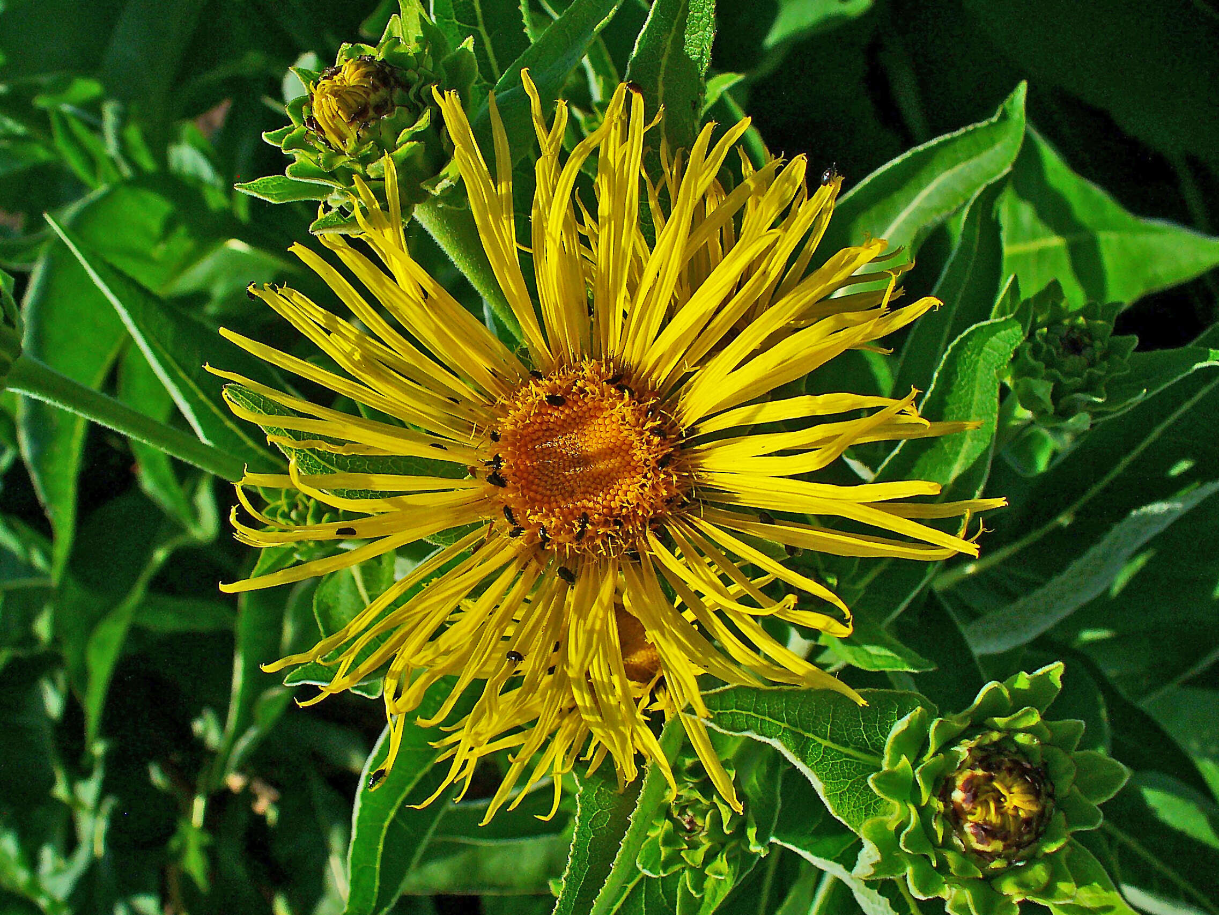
> what is distance of the yellow flower seen at (x=595, y=446) to the camera
In centimeters, please.
The yellow flower seen at (x=595, y=446) sits about 16.3 centimetres away.
> Measure the width of the disc floret seen at (x=585, y=459) from the image. In centimeters, please.
I'd put it at 2.1 centimetres.
> What does the yellow flower seen at (x=595, y=446) measure across, in centimeters?
It's about 7.4 centimetres across.
